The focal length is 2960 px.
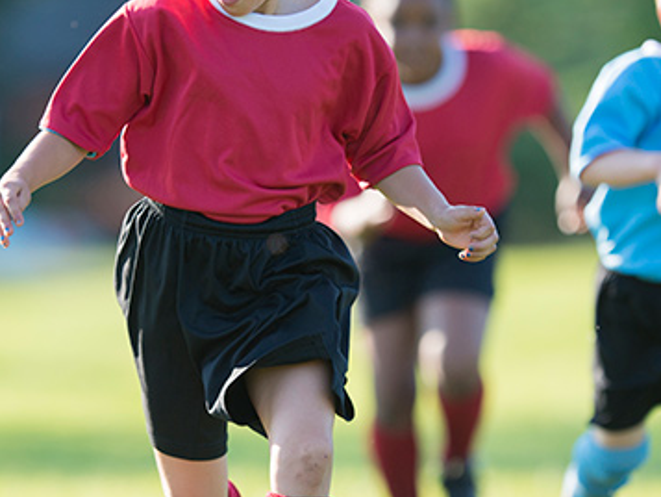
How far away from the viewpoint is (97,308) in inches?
1708

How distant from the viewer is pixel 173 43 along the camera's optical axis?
772 cm

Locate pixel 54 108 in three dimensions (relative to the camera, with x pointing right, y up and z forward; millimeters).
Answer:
(-719, 364, 7710)

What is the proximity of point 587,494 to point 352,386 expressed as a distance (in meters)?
21.7

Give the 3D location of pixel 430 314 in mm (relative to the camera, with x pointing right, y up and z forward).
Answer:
(456, -300, 13516)

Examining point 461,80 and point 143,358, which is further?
point 461,80

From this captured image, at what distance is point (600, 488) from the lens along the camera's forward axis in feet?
32.7

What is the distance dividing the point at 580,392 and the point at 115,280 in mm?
21577

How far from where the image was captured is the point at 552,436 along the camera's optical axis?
79.7ft

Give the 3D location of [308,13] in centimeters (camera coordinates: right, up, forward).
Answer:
(-6, 62, 779)

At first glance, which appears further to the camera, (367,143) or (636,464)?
(636,464)

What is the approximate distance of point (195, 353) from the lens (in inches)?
303

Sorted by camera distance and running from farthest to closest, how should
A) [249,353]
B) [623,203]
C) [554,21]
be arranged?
[554,21] > [623,203] > [249,353]

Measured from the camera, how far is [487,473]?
65.3 feet

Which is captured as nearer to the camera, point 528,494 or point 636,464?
point 636,464

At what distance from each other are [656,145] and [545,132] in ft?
18.1

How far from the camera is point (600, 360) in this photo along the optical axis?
9.76m

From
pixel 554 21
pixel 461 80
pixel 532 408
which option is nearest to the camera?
pixel 461 80

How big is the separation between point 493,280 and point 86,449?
974cm

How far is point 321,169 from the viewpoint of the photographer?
7.83 meters

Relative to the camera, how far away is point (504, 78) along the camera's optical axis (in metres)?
14.0

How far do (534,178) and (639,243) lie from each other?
52.7m

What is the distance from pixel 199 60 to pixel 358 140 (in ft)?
2.14
